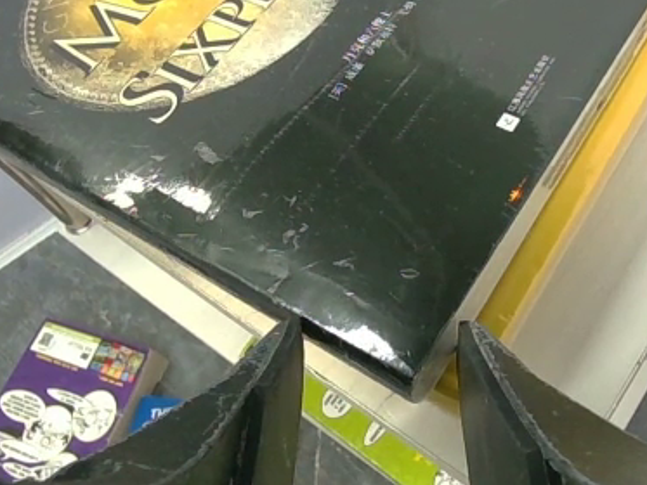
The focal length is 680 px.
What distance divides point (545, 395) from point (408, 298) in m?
0.05

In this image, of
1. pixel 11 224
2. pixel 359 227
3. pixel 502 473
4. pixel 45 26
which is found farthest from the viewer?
pixel 11 224

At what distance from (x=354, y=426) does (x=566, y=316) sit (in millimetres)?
289

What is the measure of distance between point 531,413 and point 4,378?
0.66m

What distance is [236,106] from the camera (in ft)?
0.60

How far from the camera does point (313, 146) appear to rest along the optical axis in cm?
16.9

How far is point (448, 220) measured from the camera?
0.490 ft

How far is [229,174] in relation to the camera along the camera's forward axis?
0.17 m

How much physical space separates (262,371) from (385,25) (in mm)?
110

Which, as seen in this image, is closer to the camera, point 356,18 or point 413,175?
point 413,175

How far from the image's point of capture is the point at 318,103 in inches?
6.92

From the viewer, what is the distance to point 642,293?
0.610 ft

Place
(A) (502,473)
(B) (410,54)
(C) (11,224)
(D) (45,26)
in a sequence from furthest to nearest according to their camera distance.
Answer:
1. (C) (11,224)
2. (D) (45,26)
3. (B) (410,54)
4. (A) (502,473)

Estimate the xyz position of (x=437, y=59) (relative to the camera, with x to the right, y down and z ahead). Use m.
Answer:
(0.030, -0.047, 0.172)

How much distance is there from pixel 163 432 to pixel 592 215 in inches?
6.11

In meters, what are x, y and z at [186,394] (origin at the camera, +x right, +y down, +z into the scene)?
(-0.117, 0.131, 0.600)

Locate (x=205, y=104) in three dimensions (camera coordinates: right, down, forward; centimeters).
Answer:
(-3.1, -3.7, 18.6)

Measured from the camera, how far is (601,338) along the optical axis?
0.18 metres

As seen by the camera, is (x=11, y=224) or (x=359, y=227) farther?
(x=11, y=224)

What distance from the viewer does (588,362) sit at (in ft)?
0.59

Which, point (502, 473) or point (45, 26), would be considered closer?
point (502, 473)

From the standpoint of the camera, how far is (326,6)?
193 mm

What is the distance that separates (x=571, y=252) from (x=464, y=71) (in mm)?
67
